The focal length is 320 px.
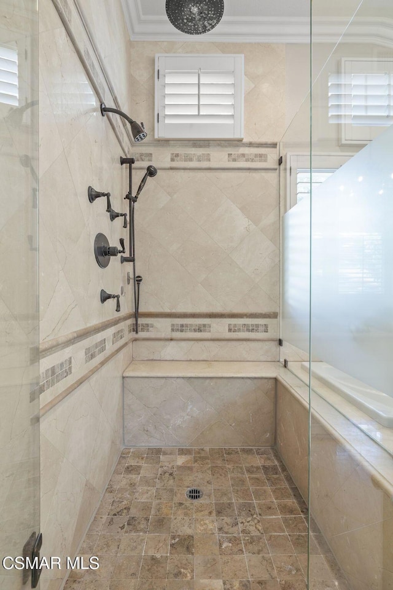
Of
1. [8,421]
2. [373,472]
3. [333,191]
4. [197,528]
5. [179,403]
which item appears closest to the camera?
[8,421]

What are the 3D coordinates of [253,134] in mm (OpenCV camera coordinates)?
(461, -1285, 2576)

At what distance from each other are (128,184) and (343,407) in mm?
2217

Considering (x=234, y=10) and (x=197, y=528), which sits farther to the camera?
(x=234, y=10)

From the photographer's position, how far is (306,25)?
2.50 metres

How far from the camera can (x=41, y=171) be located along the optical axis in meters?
1.01

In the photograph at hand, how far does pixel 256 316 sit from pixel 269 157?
4.23 feet

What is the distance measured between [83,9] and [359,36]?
119cm

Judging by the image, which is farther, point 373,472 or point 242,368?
point 242,368

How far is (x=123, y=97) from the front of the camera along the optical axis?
2232 millimetres

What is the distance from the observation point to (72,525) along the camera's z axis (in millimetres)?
1259

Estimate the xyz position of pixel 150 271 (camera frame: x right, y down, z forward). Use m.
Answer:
(-0.37, -0.19, 2.58)

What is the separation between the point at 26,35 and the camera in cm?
65

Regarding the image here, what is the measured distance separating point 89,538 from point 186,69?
3020 mm

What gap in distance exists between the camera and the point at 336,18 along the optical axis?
96cm

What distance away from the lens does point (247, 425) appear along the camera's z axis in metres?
2.22

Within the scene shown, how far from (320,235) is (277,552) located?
50.6 inches

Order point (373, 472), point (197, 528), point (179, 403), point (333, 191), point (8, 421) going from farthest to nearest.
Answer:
point (179, 403) > point (197, 528) > point (333, 191) > point (373, 472) > point (8, 421)

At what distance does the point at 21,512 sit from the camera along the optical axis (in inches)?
25.5

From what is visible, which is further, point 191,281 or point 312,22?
point 191,281

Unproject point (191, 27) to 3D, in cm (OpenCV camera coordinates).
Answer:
(-3, -163, 195)

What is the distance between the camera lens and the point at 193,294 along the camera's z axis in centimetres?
259

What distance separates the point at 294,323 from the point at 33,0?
210 cm
